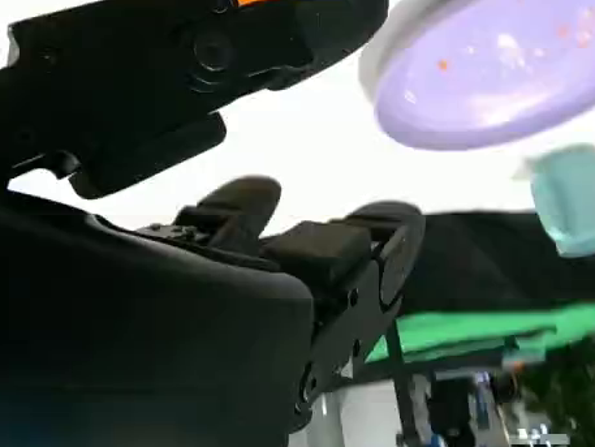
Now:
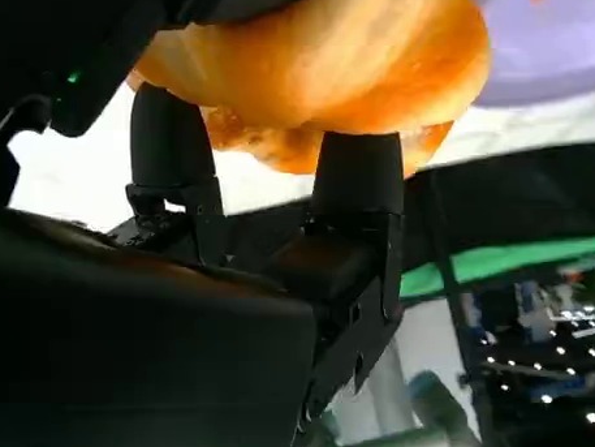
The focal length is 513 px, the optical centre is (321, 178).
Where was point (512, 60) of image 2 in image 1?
[432, 114]
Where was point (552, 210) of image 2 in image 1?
[488, 283]
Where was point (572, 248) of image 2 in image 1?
[508, 323]
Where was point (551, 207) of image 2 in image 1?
[487, 280]
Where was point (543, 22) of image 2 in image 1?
[451, 86]
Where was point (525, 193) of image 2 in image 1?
[465, 266]
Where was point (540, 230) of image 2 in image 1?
[478, 300]
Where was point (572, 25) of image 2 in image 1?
[472, 91]
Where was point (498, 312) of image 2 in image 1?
[450, 418]
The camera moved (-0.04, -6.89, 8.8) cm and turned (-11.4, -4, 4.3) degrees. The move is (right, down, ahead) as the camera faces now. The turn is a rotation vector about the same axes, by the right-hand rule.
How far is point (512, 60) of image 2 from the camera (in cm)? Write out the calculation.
Same point in image 1: (432, 114)
Lens distortion: small
With the camera's turn undone = (432, 114) rotated by (11.4, 4, -4.3) degrees = (467, -6)
Shift in y = -6 - 60 = -66 px
Pixels from centre = -6 - 178 = -184 px
Depth = (focal length · move down - pixels from centre · move ahead) / shift = (513 · (-6.89) - (-184) · 8.8) / (-66) = (-3534.57 - (-1619.2)) / (-66) = -1915.37 / (-66) = 29.0 cm
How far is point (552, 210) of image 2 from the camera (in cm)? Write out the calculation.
Same point in image 1: (488, 283)
Lens distortion: small
With the camera's turn undone = (488, 283) rotated by (11.4, 4, -4.3) degrees = (529, 167)
Shift in y = 167 - 210 = -43 px
Pixels from centre = 167 - 178 = -11 px
Depth = (focal length · move down - pixels from centre · move ahead) / shift = (513 · (-6.89) - (-11) · 8.8) / (-43) = (-3534.57 - (-96.8)) / (-43) = -3437.77 / (-43) = 79.9 cm
